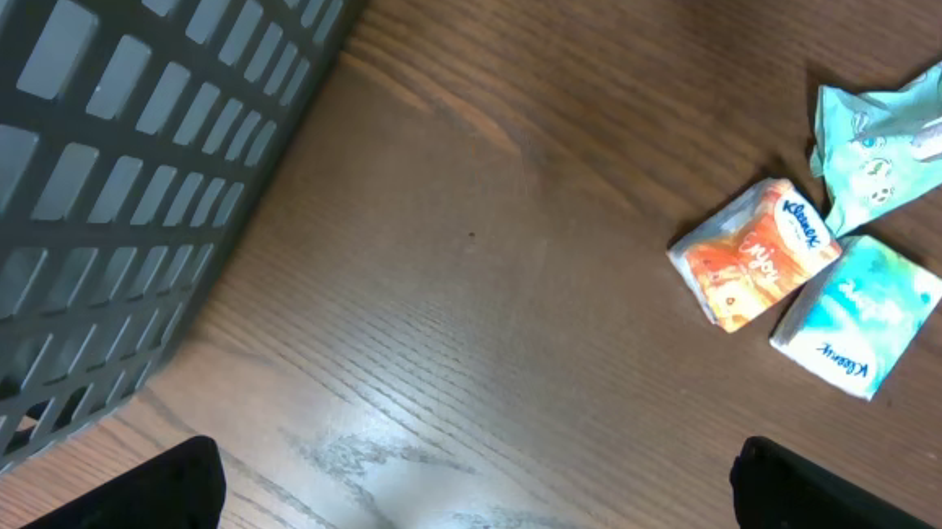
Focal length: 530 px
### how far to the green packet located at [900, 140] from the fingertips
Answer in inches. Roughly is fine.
11 in.

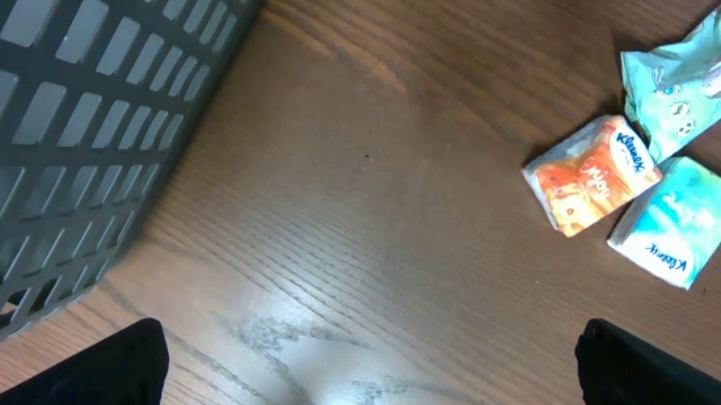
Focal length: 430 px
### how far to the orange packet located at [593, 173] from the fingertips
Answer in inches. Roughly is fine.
9 in.

